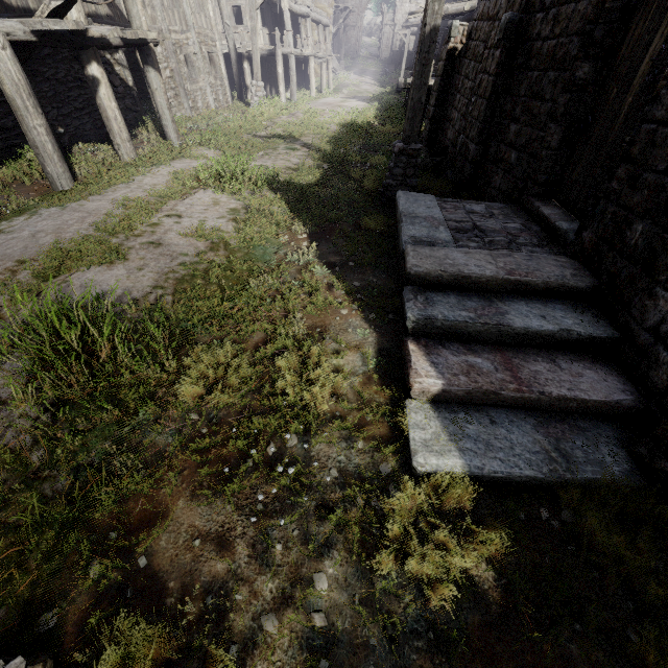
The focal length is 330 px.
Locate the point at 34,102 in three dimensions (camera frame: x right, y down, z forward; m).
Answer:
(-5.55, -4.29, 6.20)

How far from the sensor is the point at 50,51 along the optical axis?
8750 millimetres

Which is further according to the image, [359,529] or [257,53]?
[257,53]

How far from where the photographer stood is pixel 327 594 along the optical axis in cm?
231

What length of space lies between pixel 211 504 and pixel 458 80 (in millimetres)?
13231

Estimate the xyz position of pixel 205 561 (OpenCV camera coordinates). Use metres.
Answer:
(-0.93, 1.64, 2.41)

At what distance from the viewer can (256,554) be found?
2.45 meters

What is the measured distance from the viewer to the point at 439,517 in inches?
107

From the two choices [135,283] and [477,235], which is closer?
[135,283]

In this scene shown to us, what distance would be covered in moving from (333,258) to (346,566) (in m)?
4.43

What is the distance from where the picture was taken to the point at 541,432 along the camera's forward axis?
320 centimetres

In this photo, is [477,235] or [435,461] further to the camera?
[477,235]

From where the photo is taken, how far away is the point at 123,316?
380 centimetres

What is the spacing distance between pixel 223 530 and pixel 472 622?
185 centimetres

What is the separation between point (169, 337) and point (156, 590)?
2.38m

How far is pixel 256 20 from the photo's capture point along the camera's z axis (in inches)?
620

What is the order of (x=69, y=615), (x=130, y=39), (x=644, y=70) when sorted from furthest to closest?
(x=130, y=39) > (x=644, y=70) > (x=69, y=615)

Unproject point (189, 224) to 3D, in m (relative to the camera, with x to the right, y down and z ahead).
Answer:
(-2.52, -1.90, 5.82)

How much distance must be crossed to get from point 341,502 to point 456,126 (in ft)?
37.9

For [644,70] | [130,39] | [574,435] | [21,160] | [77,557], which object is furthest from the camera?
[130,39]

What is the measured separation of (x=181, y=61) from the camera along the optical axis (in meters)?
14.0

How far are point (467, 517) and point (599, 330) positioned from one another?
2.63 meters

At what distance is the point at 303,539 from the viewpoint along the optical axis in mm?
2545
